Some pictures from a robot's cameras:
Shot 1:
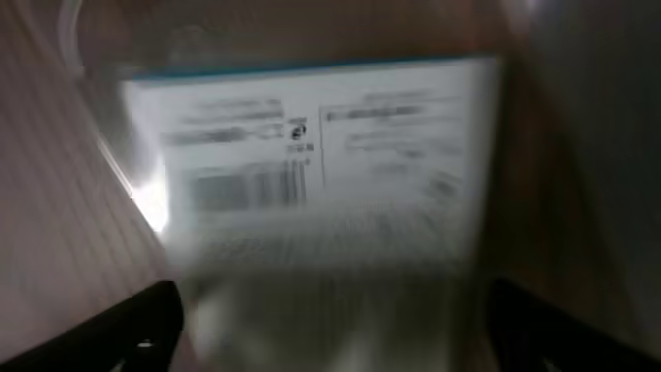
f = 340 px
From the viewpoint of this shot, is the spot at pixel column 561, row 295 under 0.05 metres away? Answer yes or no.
No.
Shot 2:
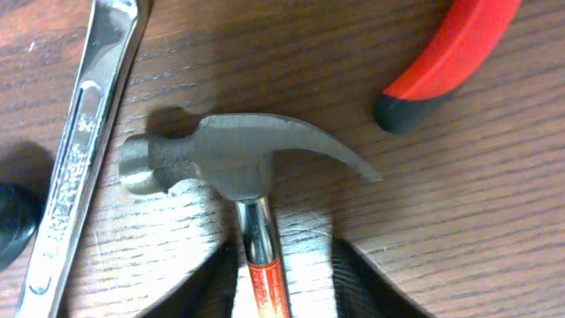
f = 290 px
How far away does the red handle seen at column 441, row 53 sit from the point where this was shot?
Around 0.067 metres.
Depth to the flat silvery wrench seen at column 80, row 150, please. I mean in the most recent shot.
Around 0.080 metres.
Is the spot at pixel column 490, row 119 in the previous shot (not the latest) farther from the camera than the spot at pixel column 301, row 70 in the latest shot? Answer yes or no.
Yes.
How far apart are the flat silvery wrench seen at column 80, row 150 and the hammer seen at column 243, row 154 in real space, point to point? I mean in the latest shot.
Around 0.046 metres.
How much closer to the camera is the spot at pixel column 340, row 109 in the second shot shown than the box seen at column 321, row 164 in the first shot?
0.051 metres.
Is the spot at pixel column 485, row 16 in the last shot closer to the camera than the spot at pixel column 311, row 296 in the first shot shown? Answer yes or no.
Yes.
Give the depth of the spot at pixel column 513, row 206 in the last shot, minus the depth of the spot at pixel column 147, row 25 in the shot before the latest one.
-0.038 metres.
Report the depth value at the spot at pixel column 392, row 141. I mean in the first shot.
Around 0.129 metres.
